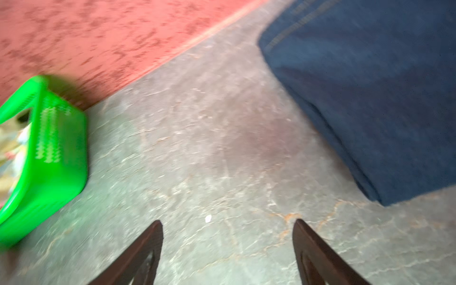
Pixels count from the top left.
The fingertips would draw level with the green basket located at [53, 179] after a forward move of 14.3 cm.
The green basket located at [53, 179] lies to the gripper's left.
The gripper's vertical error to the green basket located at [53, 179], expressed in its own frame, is 8.4 cm down.
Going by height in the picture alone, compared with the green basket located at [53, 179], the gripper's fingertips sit lower.
